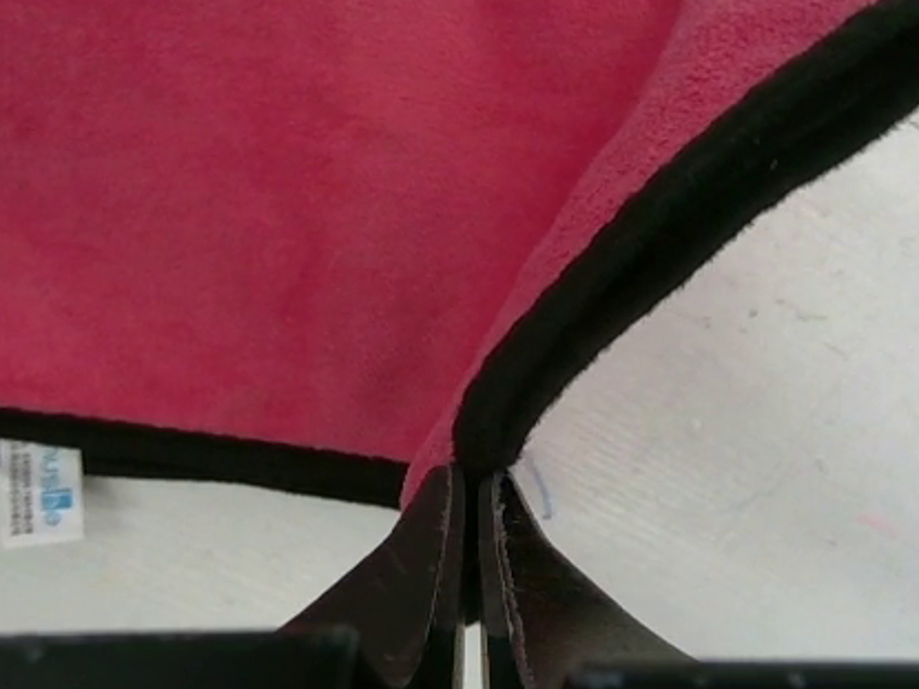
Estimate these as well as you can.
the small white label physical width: 2.2 cm
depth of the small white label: 24.3 cm
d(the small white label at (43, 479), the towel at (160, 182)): 9.2 cm
